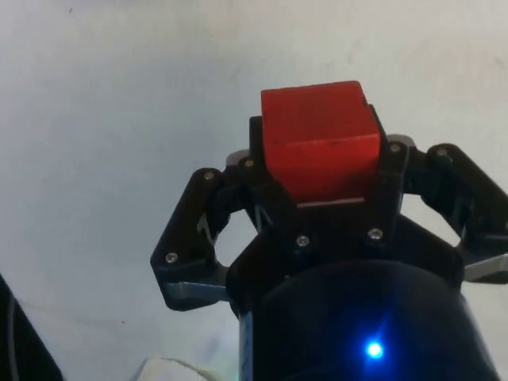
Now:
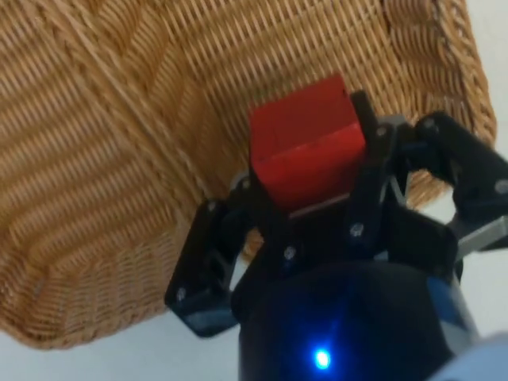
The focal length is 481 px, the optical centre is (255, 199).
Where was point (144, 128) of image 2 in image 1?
out of view
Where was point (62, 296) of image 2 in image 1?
out of view
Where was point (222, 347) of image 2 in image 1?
[219, 113]
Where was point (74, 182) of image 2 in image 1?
out of view
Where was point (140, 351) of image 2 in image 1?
[124, 83]
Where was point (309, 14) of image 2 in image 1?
out of view
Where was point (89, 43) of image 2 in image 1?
out of view
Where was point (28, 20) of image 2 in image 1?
out of view
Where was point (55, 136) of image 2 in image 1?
out of view
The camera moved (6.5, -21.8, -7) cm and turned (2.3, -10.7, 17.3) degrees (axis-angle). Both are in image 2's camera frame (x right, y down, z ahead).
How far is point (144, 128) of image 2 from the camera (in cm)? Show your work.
Match in image 1: out of view, so can't triangulate
Depth by eye ≈ 29.5 cm
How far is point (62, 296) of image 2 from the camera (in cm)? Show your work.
Match in image 1: out of view, so can't triangulate
Depth by eye ≈ 42.4 cm
